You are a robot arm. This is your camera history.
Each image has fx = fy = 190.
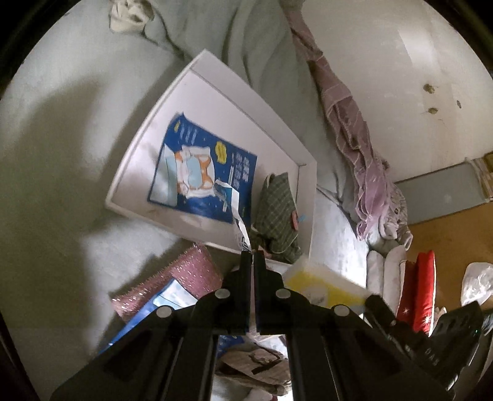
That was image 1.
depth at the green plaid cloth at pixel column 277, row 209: 8.4 in
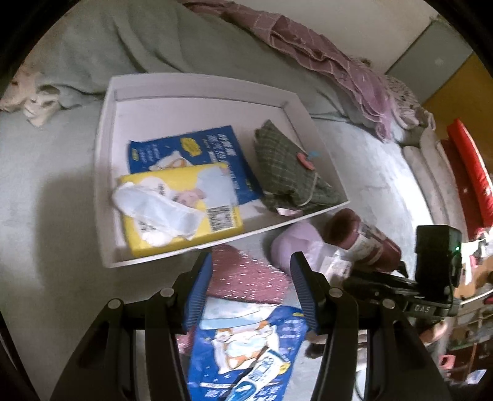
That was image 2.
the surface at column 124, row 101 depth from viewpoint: 6.4 in
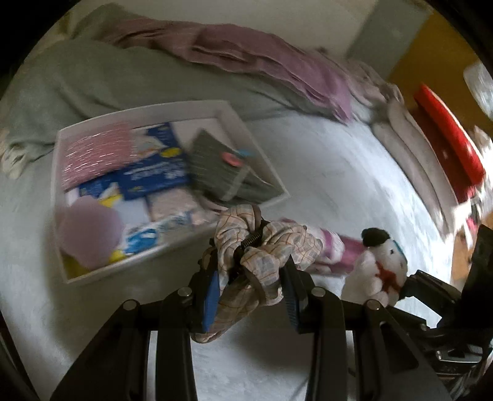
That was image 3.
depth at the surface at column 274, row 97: 13.7 in
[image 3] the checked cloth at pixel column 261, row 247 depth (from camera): 4.5 in
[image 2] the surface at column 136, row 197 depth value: 4.9 in
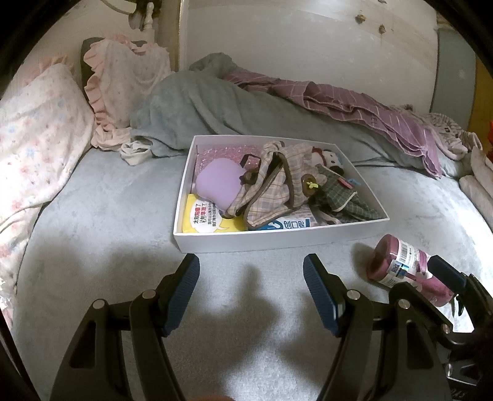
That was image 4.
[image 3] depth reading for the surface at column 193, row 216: 7.9 in
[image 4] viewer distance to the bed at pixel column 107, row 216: 8.7 in
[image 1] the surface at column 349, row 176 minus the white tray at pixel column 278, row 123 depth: 5.1 in
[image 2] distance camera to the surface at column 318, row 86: 10.9 in
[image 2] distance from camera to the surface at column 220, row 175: 6.6 in
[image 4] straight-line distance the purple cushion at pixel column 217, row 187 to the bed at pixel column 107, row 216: 7.0 in
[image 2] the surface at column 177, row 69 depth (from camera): 7.5 in
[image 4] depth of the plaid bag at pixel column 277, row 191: 7.1 in
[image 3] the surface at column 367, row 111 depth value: 26.1 in
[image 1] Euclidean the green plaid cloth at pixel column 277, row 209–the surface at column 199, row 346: 7.0 in
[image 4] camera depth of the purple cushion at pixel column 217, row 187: 8.1 in
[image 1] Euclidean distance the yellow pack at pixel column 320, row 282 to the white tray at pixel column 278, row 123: 8.6 in
